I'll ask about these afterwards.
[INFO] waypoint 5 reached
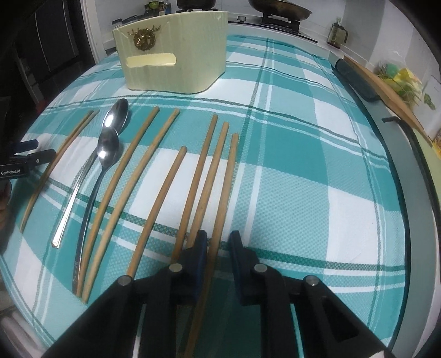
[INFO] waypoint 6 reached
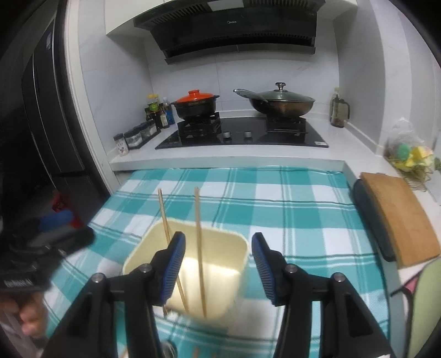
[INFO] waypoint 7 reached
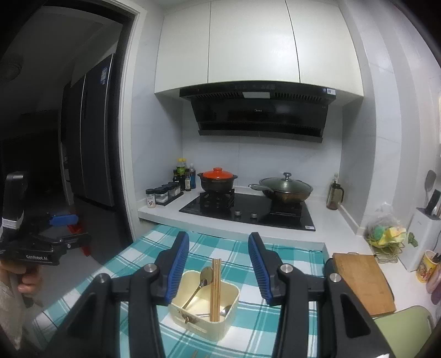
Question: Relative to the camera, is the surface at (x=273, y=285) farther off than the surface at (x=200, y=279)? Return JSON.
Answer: {"estimate": false}

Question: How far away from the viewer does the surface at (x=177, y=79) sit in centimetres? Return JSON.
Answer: {"estimate_cm": 83.7}

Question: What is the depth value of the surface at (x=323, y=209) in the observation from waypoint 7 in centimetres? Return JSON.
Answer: {"estimate_cm": 96.2}

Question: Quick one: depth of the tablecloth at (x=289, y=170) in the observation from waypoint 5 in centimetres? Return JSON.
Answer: {"estimate_cm": 15.3}

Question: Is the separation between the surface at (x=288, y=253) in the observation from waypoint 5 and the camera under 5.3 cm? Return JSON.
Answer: {"estimate": false}

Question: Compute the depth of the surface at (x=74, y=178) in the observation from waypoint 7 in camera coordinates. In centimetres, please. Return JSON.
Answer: {"estimate_cm": 112.7}

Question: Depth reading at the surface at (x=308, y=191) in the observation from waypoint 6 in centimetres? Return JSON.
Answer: {"estimate_cm": 44.6}

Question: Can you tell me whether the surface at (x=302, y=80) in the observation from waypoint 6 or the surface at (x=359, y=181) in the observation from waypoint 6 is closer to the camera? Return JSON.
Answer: {"estimate": "surface at (x=359, y=181) in the observation from waypoint 6"}

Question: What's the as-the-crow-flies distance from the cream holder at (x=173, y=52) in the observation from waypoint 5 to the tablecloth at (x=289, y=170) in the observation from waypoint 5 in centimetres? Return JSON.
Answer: {"estimate_cm": 19.9}

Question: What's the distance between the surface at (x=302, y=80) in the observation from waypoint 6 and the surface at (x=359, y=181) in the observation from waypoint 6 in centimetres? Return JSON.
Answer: {"estimate_cm": 75.7}

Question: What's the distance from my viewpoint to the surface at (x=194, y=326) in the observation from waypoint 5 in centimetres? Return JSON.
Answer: {"estimate_cm": 9.2}

